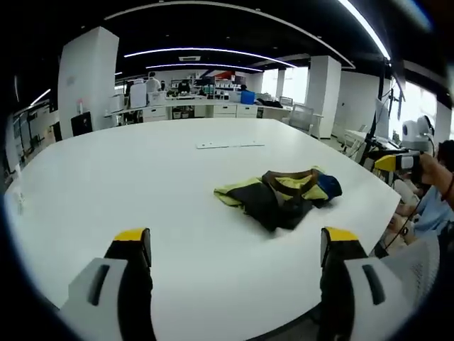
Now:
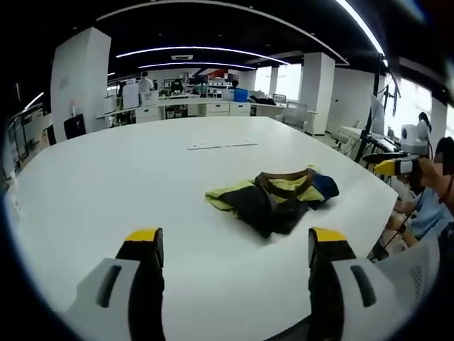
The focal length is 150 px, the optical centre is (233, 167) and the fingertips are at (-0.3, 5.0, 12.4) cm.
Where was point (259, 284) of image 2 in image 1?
[264, 277]
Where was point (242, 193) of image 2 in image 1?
[250, 189]
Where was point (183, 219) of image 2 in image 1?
[191, 214]
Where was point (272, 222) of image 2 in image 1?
[279, 218]
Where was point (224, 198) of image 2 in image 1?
[232, 194]
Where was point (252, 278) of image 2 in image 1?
[258, 271]
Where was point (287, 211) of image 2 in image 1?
[292, 208]
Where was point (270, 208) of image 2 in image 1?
[276, 204]
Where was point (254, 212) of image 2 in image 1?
[261, 208]
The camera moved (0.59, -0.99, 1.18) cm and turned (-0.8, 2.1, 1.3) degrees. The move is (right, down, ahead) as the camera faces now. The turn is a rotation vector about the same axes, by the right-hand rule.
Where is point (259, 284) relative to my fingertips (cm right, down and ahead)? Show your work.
Same point in image 1: (264, 277)
Lens distortion: too large to triangulate
Depth: about 15.9 cm
Right of the camera: about 3.5 cm
Down from the camera: about 16.1 cm
Offset = (right, down, depth) - fingertips = (3.5, 16.1, 15.9) - (-0.3, 5.0, 12.4) = (3.8, 11.1, 3.5) cm
Between the fingers? no
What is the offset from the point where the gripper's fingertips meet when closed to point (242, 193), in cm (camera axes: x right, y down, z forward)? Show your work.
Same point in image 1: (250, 189)
Lens distortion: small
With the camera's turn undone = (250, 189) rotated by (0.8, -2.1, -1.3) degrees = (245, 186)
Parallax in y = 186 - 193 = -7 px, too small to triangulate
Depth: about 27.9 cm
Right of the camera = (x - centre x) * depth / focal length = (242 - 233) * 27.9 / 150 = 1.7 cm
Down from the camera = (y - centre y) * depth / focal length = (193 - 167) * 27.9 / 150 = 4.8 cm
Offset = (right, down, depth) - fingertips = (1.7, 4.8, 27.9) - (-0.3, 5.0, 12.4) = (2.0, -0.2, 15.5) cm
Between the fingers? no
